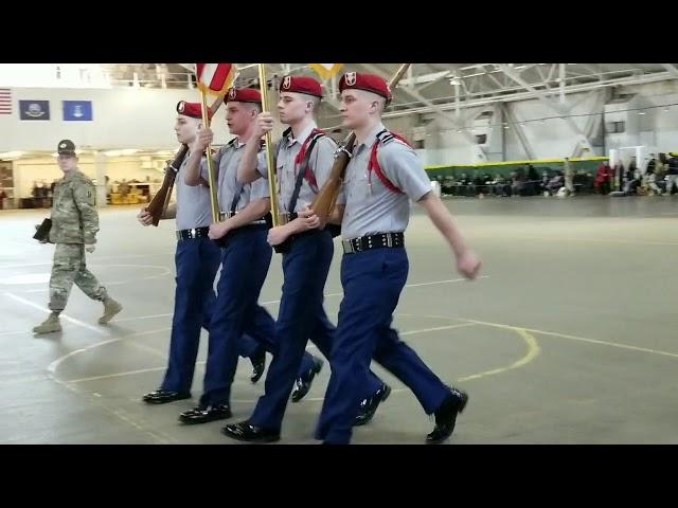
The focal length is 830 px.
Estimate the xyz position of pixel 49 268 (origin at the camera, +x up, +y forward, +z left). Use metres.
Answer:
(-0.27, 15.67, 5.46)

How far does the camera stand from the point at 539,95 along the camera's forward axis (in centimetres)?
3853

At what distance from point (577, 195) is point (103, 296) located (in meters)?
30.8

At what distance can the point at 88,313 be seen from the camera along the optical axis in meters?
10.1

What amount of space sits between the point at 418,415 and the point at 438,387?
717mm

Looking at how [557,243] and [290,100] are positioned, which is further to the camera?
[557,243]

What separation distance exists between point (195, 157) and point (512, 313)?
4.71 metres

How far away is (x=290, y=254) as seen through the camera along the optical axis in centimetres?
488

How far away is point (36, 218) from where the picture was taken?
36438mm

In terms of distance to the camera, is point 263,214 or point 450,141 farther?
point 450,141

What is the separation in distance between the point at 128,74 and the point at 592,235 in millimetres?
37672

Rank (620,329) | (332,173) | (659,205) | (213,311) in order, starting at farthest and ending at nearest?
(659,205) > (620,329) > (213,311) > (332,173)

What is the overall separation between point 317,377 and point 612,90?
34.6 meters

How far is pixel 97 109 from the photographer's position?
46469mm

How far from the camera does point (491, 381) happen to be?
6.22 metres

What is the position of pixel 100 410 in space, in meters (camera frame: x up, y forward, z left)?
(-1.07, 5.71, 1.64)

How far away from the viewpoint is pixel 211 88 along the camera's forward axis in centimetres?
558

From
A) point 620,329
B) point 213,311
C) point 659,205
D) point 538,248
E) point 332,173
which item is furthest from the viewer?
point 659,205

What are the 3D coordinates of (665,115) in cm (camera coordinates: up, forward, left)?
(585, 3516, -1382)

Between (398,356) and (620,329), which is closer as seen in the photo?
(398,356)

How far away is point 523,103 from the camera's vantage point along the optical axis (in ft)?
139

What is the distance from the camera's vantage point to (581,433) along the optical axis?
486cm

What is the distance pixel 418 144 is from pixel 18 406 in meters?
44.6
